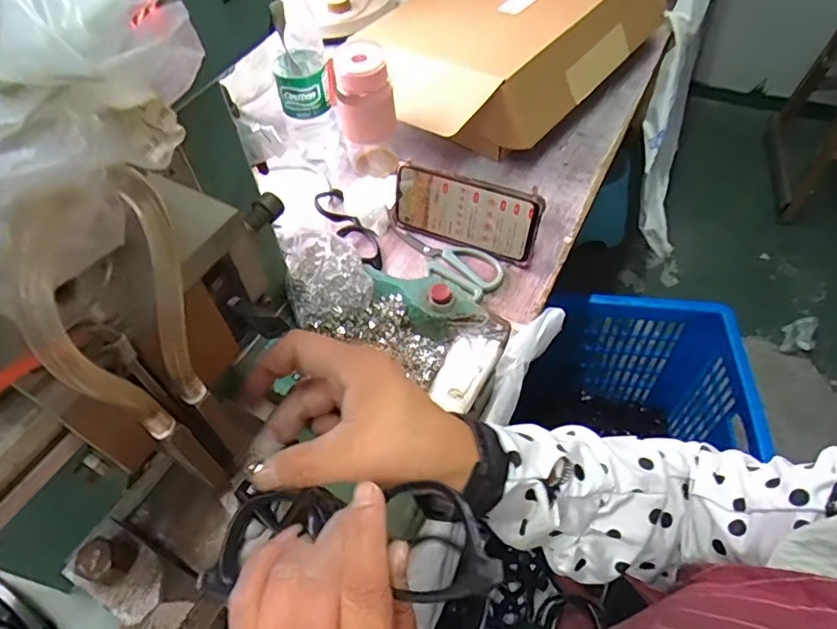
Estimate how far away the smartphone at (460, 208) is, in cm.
60.4
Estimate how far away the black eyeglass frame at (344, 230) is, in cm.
64.6
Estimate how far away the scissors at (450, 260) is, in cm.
61.9
